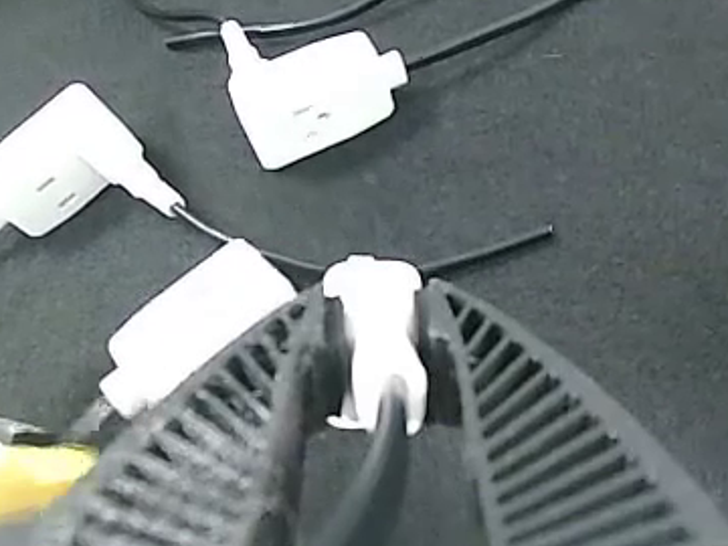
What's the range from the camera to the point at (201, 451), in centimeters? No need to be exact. Close to 10 cm.
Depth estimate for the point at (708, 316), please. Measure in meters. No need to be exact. That's 0.23 m.
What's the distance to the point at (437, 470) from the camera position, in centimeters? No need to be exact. The depth is 23 cm.
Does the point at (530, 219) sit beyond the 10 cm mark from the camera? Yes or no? yes
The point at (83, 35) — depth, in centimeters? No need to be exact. Looks like 39 cm.
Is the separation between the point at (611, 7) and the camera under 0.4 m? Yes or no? yes
